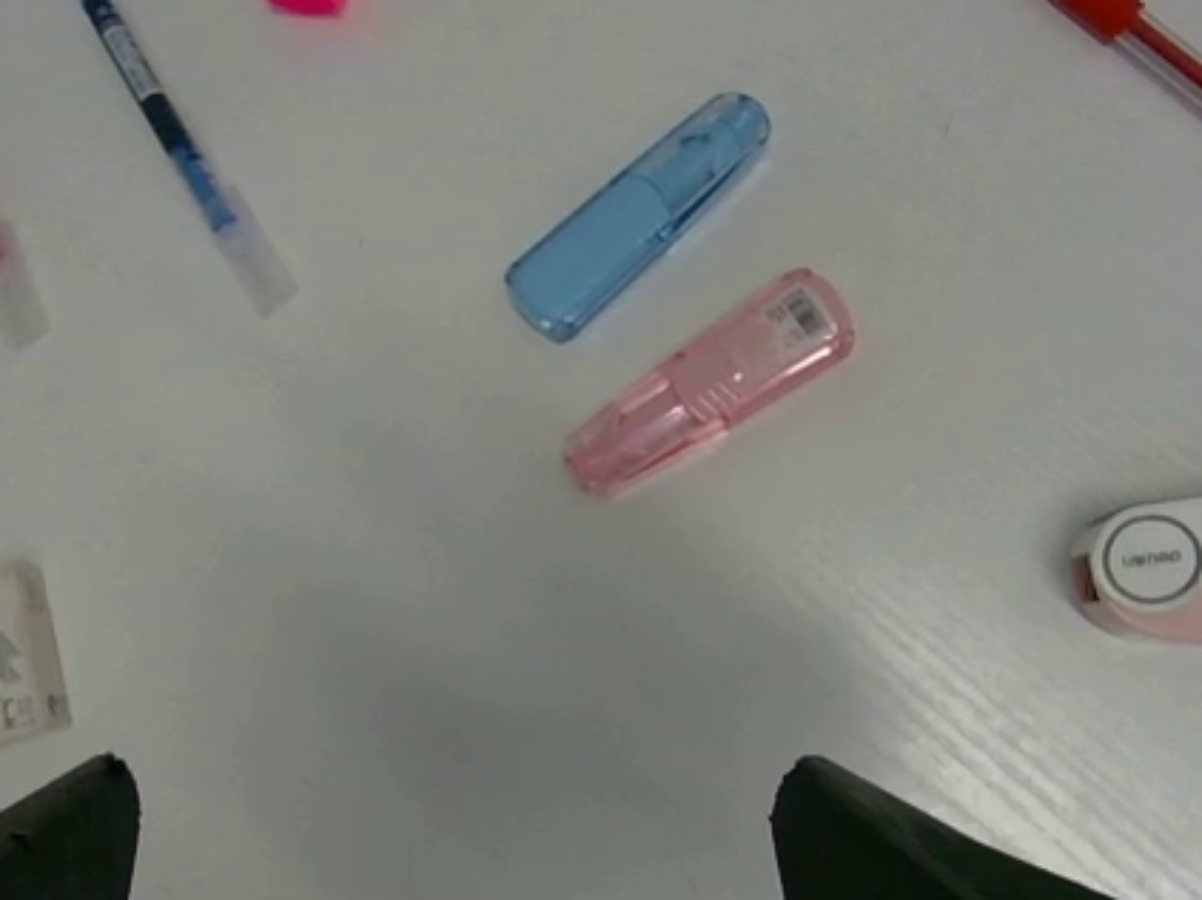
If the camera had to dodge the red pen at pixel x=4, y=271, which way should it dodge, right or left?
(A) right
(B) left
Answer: (A)
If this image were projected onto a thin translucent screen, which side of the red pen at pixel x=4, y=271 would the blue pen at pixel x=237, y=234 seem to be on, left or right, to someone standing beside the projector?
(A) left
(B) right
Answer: (B)
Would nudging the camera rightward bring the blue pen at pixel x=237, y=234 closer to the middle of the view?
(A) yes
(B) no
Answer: (B)
